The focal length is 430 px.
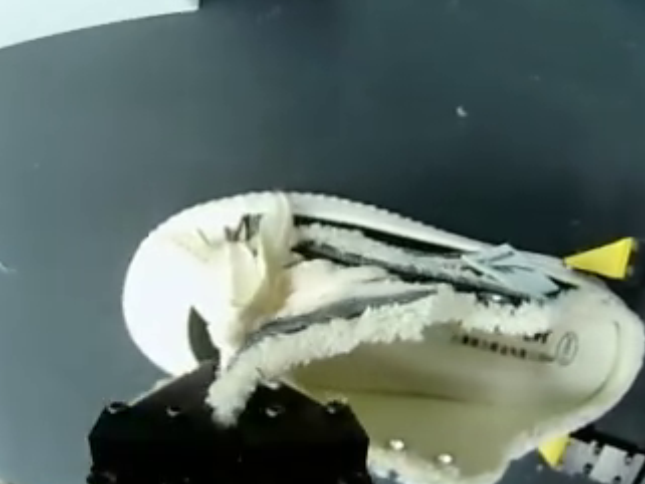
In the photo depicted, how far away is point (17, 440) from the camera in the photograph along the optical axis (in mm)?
250

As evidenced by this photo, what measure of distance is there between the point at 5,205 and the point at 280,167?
19.5cm

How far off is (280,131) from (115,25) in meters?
0.13

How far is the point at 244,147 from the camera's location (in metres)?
0.22

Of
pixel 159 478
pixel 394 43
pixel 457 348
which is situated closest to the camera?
pixel 159 478

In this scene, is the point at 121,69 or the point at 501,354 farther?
the point at 121,69

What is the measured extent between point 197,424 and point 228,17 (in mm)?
215

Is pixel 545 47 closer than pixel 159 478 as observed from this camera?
No

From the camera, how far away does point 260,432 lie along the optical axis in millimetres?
77

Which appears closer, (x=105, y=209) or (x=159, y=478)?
(x=159, y=478)

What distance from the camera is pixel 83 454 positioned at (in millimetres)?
245

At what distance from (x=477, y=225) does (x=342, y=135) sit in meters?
0.09

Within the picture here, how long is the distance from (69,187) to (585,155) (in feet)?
1.02

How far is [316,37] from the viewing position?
0.21 m

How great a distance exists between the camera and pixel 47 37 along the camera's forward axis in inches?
8.54

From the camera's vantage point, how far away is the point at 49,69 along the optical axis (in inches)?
8.68

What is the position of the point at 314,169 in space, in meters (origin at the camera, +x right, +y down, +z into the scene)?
(-0.004, -0.037, 0.219)

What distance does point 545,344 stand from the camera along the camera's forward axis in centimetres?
19.2

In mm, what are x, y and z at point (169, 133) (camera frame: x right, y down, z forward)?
(-84, -61, 221)

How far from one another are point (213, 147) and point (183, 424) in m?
0.17

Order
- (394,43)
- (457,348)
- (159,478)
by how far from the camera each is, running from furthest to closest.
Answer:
(394,43) → (457,348) → (159,478)

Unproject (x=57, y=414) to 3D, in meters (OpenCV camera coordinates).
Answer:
(-0.182, 0.130, 0.243)

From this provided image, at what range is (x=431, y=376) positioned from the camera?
0.600ft
